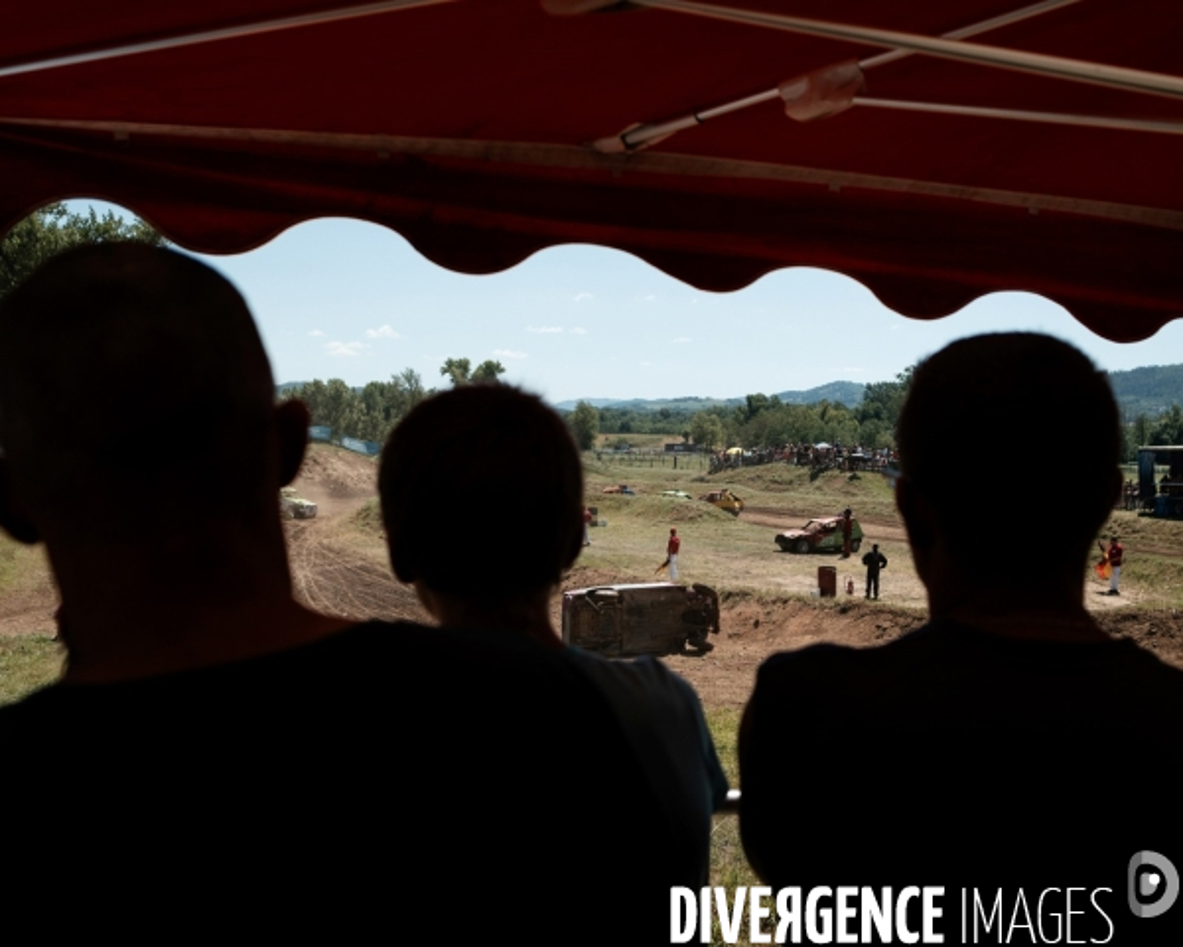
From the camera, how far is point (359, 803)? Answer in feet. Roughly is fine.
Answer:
around 5 ft
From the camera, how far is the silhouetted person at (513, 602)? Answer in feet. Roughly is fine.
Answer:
around 5 ft
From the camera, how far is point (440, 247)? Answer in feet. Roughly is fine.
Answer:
around 6 ft
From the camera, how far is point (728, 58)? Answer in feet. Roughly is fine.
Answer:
around 6 ft
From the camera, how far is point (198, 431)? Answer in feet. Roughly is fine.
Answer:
around 5 ft
